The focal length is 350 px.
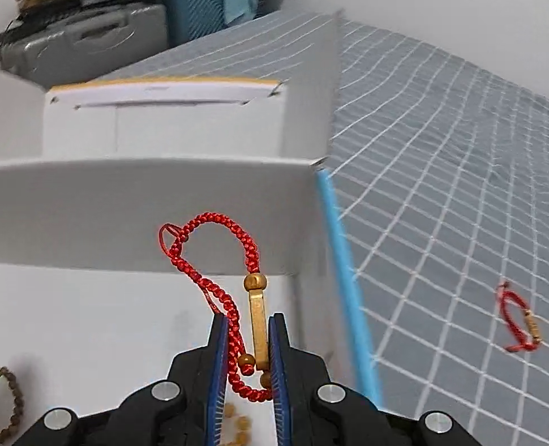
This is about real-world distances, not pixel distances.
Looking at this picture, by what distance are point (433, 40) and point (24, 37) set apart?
3.884 ft

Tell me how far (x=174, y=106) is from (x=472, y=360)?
0.448 m

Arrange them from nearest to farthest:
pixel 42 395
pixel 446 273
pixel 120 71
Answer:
1. pixel 42 395
2. pixel 446 273
3. pixel 120 71

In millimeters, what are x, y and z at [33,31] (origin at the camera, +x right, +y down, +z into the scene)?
(-584, -487, 611)

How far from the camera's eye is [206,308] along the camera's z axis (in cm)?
27.7

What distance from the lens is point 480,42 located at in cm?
85.5

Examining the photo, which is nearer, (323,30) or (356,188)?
(356,188)

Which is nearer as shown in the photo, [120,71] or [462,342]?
[462,342]

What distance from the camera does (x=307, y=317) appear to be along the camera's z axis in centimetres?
25.1

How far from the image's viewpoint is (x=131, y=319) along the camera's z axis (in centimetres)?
26.1

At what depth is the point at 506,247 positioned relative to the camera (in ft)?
1.271

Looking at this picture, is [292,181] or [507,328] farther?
[507,328]

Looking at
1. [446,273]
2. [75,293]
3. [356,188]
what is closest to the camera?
[75,293]

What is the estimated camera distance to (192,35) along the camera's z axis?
932 mm

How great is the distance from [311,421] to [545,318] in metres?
0.389

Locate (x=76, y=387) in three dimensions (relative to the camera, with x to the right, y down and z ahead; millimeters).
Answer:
(-148, 123, 210)

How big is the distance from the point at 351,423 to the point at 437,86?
0.924 metres

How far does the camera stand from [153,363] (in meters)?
0.236

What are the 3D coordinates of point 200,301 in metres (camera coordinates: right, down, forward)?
(-0.061, 0.066, 0.281)

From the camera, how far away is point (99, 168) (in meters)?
0.217

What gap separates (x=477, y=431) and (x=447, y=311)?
4.84 inches

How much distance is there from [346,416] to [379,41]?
1.094 metres

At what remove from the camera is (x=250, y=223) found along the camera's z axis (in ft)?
0.859
